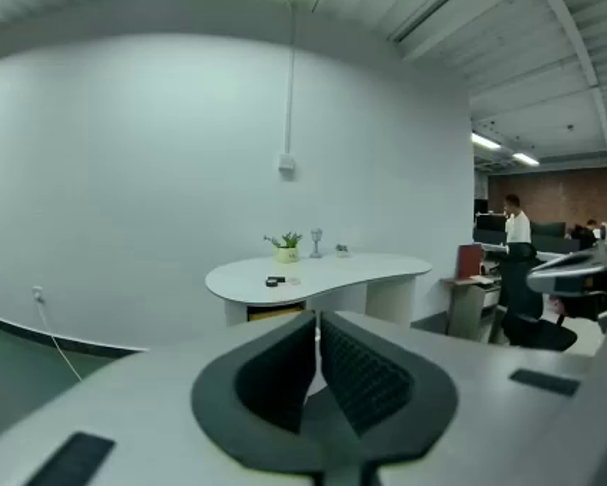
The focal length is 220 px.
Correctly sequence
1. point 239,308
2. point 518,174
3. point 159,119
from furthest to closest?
point 518,174 → point 159,119 → point 239,308

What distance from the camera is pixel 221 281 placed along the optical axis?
0.895m

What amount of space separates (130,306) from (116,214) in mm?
576

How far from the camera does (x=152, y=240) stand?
1165mm

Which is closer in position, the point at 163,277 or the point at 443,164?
the point at 163,277

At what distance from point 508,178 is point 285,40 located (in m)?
6.654

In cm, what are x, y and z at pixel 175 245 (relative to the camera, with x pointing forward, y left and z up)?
(120.8, 76.3, -3.6)

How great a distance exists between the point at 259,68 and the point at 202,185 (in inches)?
33.75

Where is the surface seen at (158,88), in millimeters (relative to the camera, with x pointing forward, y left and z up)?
(985, 923, 907)

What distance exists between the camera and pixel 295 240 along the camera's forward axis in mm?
1231

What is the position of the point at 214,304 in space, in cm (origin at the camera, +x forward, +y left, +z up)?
(133.2, 56.3, -39.9)

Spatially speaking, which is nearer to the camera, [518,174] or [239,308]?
[239,308]

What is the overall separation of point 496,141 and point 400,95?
2.544m

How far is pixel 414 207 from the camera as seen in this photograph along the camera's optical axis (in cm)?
163.0

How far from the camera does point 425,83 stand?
148.5cm

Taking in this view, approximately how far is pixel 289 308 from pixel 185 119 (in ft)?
3.956

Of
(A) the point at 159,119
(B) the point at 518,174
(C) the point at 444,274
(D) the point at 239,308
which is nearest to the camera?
(D) the point at 239,308

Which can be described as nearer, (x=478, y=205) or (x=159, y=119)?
(x=159, y=119)

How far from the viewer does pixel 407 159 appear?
5.048ft

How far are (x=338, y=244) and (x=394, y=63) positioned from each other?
5.347 feet

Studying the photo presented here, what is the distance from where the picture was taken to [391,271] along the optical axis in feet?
3.527

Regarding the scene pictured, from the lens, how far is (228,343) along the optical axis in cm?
8.2

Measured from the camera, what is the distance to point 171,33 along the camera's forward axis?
904 millimetres
